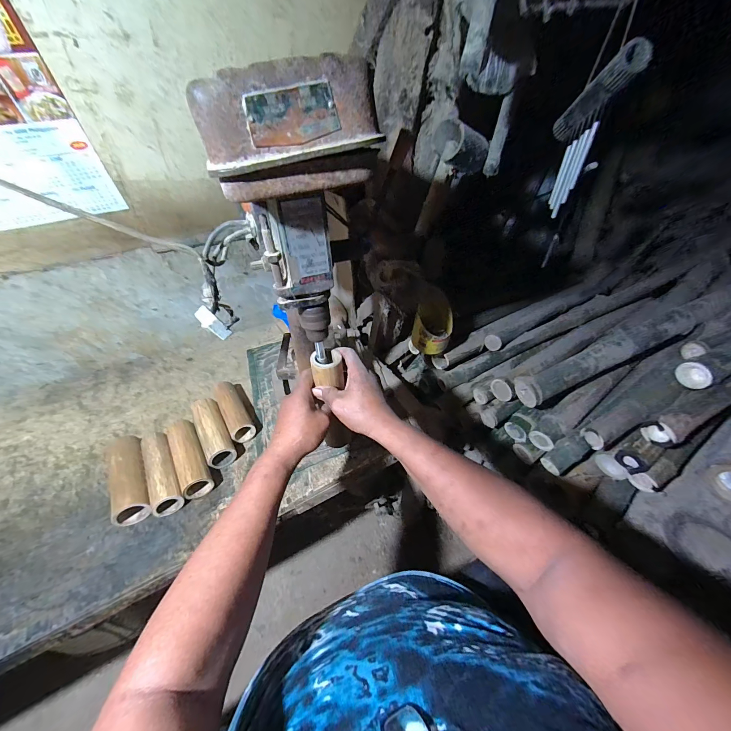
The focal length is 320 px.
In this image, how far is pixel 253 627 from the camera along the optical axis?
87.0 centimetres

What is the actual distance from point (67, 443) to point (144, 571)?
405 mm

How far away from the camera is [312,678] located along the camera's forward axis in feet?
0.983

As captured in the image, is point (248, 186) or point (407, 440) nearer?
point (248, 186)

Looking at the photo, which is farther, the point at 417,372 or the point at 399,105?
the point at 417,372

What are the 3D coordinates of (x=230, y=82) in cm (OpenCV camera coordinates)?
(-9.5, -19.8, 22.1)

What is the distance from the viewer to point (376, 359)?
0.918m

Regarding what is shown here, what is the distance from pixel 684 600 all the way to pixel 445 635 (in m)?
0.498

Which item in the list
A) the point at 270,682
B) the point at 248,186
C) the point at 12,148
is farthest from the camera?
the point at 12,148

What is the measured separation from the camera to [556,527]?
0.317 meters

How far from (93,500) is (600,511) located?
1003mm

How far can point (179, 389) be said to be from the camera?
2.834 ft

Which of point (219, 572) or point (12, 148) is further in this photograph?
point (12, 148)

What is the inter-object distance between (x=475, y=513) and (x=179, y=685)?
0.978 feet

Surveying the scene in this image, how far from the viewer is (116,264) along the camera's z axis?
2.734ft

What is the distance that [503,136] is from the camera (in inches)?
26.12

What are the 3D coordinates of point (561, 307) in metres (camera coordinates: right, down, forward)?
(0.652, -0.192, 1.057)

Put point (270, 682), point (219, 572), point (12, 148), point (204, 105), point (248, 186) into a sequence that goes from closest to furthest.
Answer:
point (204, 105)
point (248, 186)
point (219, 572)
point (270, 682)
point (12, 148)

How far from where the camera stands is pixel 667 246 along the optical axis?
4.926 feet

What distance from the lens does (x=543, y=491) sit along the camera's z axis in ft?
2.541

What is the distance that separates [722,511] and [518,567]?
380mm

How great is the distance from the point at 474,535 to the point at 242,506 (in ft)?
0.849

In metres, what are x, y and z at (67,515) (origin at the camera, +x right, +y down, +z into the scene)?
(-0.564, 0.284, 0.599)
